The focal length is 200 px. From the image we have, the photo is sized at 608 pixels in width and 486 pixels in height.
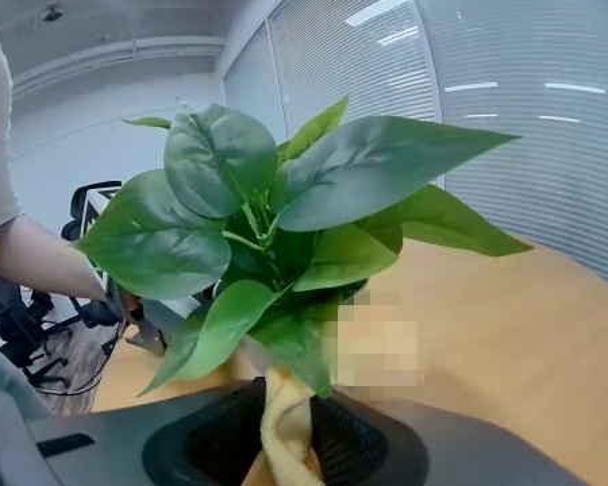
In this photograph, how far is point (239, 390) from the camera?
0.079 meters

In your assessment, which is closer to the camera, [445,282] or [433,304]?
[433,304]

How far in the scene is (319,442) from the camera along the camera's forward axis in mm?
73

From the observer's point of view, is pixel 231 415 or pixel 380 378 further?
pixel 380 378

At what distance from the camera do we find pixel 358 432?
0.054 m

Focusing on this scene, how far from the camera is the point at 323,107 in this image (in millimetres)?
1178

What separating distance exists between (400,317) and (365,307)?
48 mm

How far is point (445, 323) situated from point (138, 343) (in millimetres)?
352

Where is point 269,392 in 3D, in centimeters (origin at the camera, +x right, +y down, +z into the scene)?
(-1.7, 7.7, 8.7)

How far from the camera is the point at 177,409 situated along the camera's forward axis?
0.051m

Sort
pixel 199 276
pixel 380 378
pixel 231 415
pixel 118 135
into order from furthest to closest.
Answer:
pixel 118 135 > pixel 380 378 > pixel 199 276 > pixel 231 415

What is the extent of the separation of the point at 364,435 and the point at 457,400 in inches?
5.16

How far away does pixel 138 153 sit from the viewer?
1.841m

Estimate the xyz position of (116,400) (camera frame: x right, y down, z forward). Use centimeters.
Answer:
(-18.8, 15.2, 11.8)

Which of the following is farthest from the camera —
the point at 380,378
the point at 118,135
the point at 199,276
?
the point at 118,135

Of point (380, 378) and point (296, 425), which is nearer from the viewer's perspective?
point (296, 425)

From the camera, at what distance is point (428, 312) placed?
0.226 m

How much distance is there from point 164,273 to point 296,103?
160.1 centimetres

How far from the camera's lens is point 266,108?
1.612 metres

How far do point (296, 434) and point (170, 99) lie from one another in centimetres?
301.8

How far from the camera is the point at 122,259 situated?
0.261 feet

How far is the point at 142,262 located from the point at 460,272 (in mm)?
426

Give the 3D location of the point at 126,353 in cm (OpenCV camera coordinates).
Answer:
(-23.2, 13.6, 18.4)
